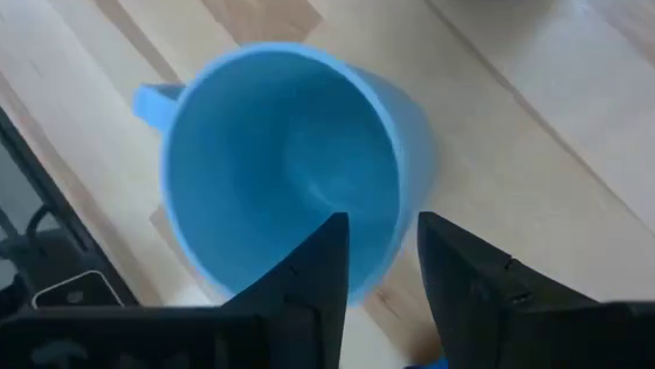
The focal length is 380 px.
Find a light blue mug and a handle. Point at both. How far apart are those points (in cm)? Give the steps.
Light blue mug: pixel (300, 141), depth ≈ 19.9 cm
Handle: pixel (156, 97), depth ≈ 14.3 cm
Gap across the image ≈ 5.0 cm
Depth gap = 19.9 − 14.3 = 5.6 cm
Distance = √(gap across the image² + depth gap²) = √(5.0² + 5.6²) = 7.5 cm
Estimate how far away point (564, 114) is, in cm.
16.8
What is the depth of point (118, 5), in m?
0.245
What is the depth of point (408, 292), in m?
0.202
